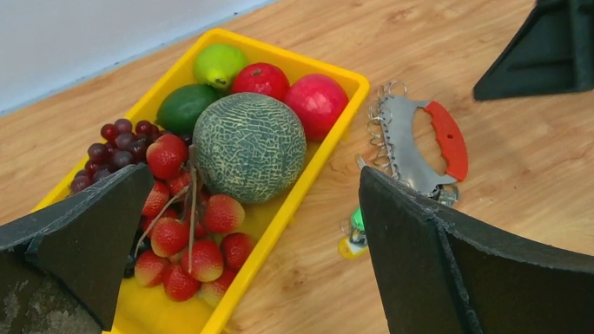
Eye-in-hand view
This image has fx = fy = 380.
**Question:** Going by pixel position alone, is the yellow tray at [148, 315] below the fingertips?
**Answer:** yes

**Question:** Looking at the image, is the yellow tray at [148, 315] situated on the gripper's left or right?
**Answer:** left

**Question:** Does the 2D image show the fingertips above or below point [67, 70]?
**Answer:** below

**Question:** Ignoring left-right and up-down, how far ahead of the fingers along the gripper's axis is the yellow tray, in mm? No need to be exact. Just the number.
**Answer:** 11

